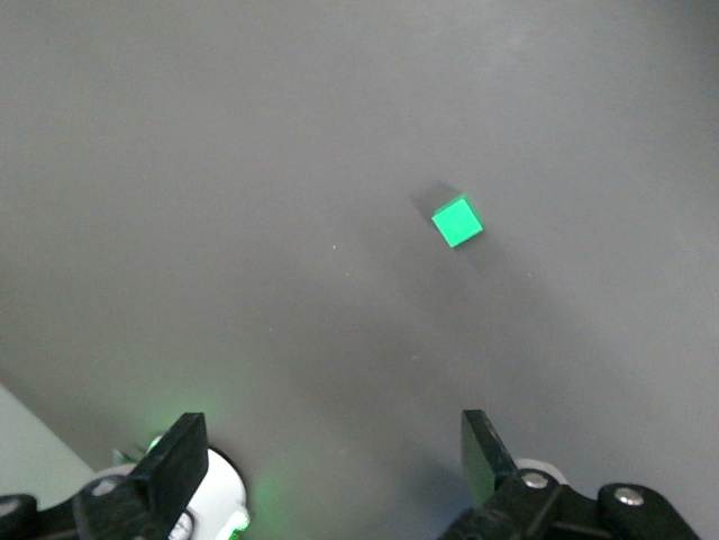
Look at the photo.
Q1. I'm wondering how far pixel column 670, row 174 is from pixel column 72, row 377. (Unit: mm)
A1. Estimated: 822 mm.

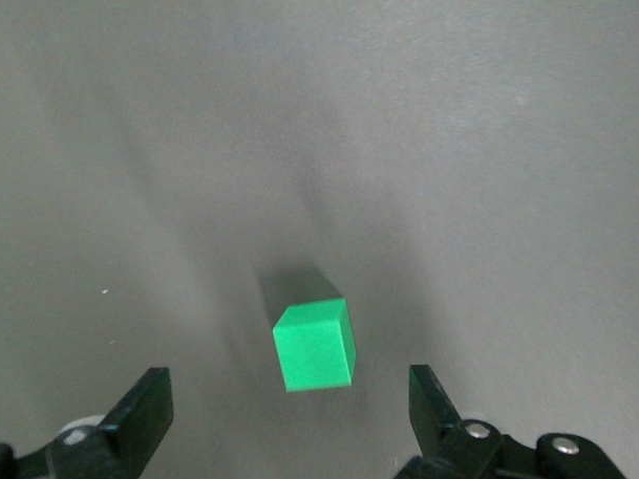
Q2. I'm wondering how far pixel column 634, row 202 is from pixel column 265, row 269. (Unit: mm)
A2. Estimated: 195 mm.

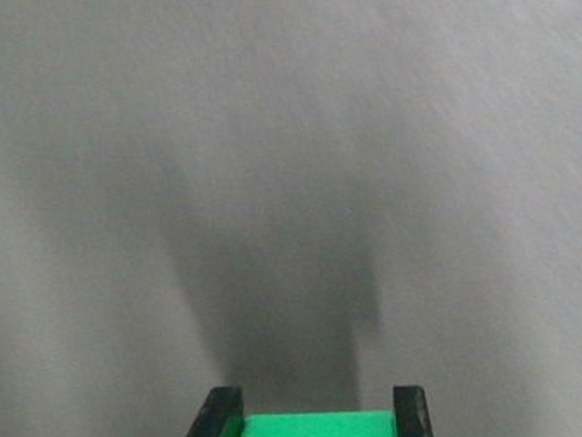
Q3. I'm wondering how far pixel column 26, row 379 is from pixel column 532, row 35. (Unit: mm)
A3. Estimated: 172 mm.

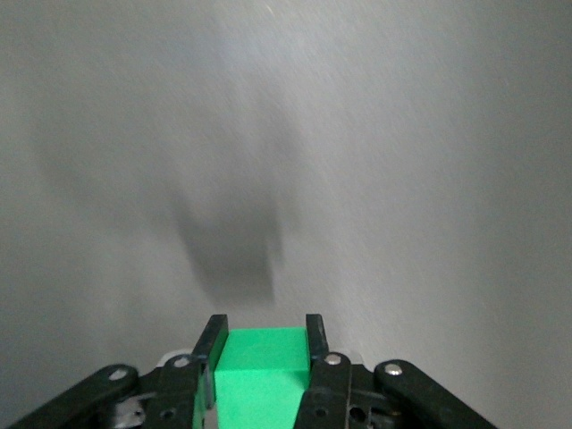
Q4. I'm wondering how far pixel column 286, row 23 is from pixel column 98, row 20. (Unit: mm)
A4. Estimated: 97 mm.

